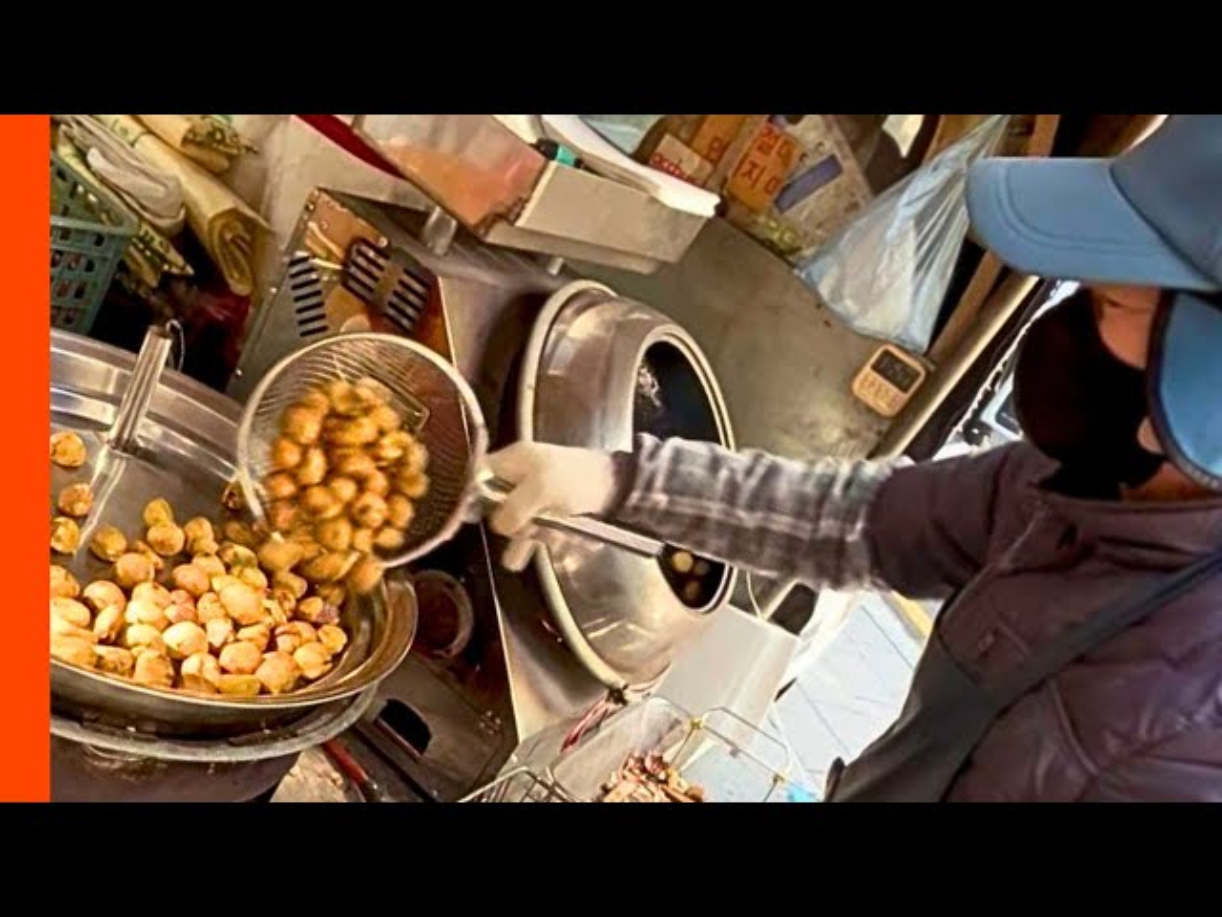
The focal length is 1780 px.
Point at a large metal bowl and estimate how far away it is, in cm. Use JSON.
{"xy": [606, 411], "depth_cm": 171.5}
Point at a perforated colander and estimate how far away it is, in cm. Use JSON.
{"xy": [421, 413], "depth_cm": 162.5}
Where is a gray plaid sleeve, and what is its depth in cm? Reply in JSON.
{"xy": [755, 509], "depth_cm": 142.8}
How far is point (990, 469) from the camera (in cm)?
134.2
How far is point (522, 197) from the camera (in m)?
1.655
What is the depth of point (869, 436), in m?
2.179
